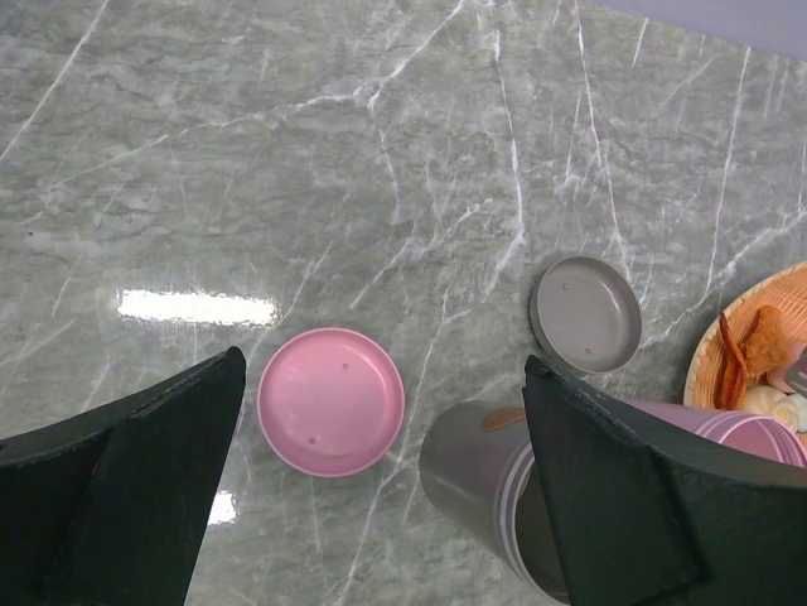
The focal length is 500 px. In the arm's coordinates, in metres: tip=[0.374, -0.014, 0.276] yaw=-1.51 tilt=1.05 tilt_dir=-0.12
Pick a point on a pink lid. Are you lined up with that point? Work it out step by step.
Pink lid: pixel (329, 388)
Spot straight below the gripper: (297, 370)
Gap right in the picture ~ 0.026 m
Gap up in the picture ~ -0.014 m
Picture right, in the arm's axes = (cos(yaw), sin(yaw)) = (cos(-1.51), sin(-1.51)) = (0.061, -0.998)
Picture up, in the arm's axes = (-sin(yaw), cos(yaw)) = (0.998, 0.061)
Move = gap right * picture right + gap up * picture up = 0.026 * (0.061, -0.998) + (-0.014) * (0.998, 0.061) = (-0.012, -0.027) m
Goal = tip + move = (0.374, -0.014) + (-0.012, -0.027) = (0.362, -0.041) m
Length of the move = sqrt((-0.012)**2 + (-0.027)**2) = 0.030 m
Lined up (within 0.02 m)? 0.030 >= 0.02, so no
